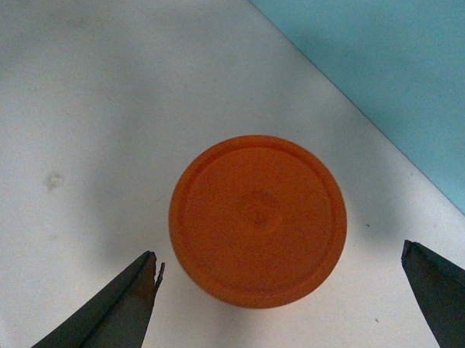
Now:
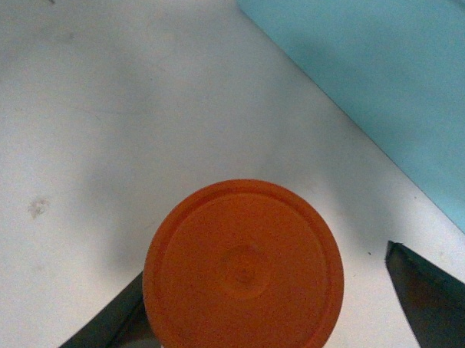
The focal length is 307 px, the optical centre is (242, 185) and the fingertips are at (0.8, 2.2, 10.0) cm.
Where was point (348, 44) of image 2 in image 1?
[349, 36]
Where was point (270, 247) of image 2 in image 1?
[282, 193]
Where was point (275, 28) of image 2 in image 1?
[282, 19]
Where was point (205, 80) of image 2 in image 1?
[212, 64]
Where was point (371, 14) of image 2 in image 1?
[370, 12]
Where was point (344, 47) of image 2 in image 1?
[346, 38]
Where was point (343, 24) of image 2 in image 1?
[344, 20]
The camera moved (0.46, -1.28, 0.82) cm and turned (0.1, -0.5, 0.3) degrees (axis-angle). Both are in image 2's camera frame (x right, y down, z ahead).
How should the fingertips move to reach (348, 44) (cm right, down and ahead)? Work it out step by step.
Same point in image 1: (349, 36)
Lens distortion: too large to triangulate
Estimated depth ~ 14.2 cm
Right of the camera = (x - centre x) * depth / focal length = (348 - 242) * 14.2 / 307 = 4.9 cm
Down from the camera = (y - centre y) * depth / focal length = (44 - 185) * 14.2 / 307 = -6.5 cm
Offset = (right, down, depth) - fingertips = (4.9, -6.5, 14.2) - (0.8, 2.2, 10.0) = (4.1, -8.7, 4.2) cm
Is that point where the fingertips would close? no
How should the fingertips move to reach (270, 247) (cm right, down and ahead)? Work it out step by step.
Same point in image 1: (282, 193)
Lens distortion: small
With the camera's turn undone = (282, 193) rotated by (-0.1, 0.5, -0.3) degrees = (285, 193)
Disparity in y = 193 - 247 = -54 px
Pixels from centre = 193 - 185 = 8 px
Depth = (focal length * move down - pixels from centre * move ahead) / disparity = (307 * (-1.28) - 8 * 0.82) / (-54) = (-392.96 - 6.56) / (-54) = -399.52 / (-54) = 7.4 cm
Right of the camera = (x - centre x) * depth / focal length = (270 - 242) * 7.4 / 307 = 0.7 cm
Down from the camera = (y - centre y) * depth / focal length = (247 - 185) * 7.4 / 307 = 1.5 cm
Offset = (right, down, depth) - fingertips = (0.7, 1.5, 7.4) - (0.8, 2.2, 10.0) = (-0.1, -0.7, -2.6) cm
Is that point where the fingertips would close? no
